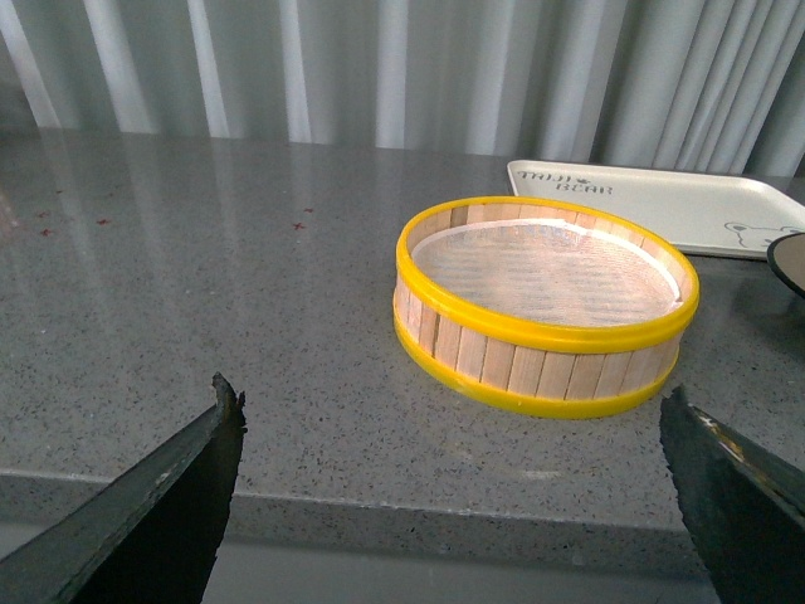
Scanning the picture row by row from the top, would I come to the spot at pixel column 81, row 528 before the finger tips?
No.
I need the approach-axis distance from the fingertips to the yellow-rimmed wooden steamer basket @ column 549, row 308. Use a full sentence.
The forward offset of the yellow-rimmed wooden steamer basket @ column 549, row 308 from the gripper's fingertips along the gripper's axis is 24 cm.
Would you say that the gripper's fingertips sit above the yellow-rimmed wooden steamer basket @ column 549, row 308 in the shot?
No.
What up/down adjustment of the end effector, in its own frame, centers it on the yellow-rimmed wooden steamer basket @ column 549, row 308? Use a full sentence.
The gripper's vertical error to the yellow-rimmed wooden steamer basket @ column 549, row 308, expressed in its own frame, is 12 cm down.
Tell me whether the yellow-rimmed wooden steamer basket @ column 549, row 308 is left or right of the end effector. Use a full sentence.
To center on the yellow-rimmed wooden steamer basket @ column 549, row 308, the arm must translate right.
